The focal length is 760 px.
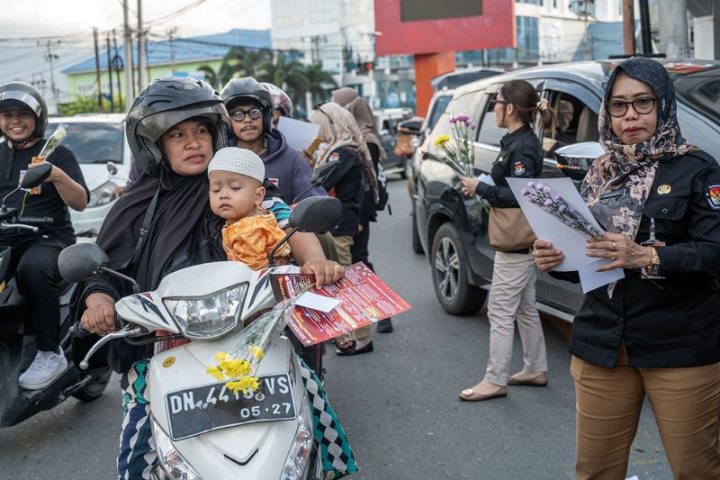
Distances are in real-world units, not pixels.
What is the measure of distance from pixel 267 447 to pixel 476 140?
4.45 meters

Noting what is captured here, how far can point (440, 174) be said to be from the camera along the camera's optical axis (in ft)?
22.6

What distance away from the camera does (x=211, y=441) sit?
7.72ft

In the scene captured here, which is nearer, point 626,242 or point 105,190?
point 626,242

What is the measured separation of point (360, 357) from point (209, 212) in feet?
10.4

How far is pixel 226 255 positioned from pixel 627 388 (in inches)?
63.1

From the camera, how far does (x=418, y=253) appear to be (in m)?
10.2

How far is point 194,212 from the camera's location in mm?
3100

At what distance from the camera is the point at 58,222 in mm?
4887

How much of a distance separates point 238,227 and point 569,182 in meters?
1.25

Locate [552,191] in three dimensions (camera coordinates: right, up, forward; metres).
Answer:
(0.64, 0.16, 2.51)

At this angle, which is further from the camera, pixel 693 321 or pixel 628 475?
pixel 628 475

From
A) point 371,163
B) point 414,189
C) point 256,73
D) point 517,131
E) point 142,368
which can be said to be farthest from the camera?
point 256,73

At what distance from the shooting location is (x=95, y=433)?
481cm

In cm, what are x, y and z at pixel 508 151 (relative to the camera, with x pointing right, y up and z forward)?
(92, 55, 474)

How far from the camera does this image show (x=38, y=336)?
14.7 ft

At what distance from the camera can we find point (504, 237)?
479 centimetres

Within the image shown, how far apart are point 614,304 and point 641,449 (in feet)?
5.90

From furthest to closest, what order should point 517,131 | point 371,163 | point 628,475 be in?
point 371,163
point 517,131
point 628,475

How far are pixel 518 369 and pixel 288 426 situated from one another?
3.44 m

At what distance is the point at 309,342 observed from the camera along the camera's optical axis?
2.55 m

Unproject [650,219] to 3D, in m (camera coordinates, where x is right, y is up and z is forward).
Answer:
(0.99, 0.07, 2.59)
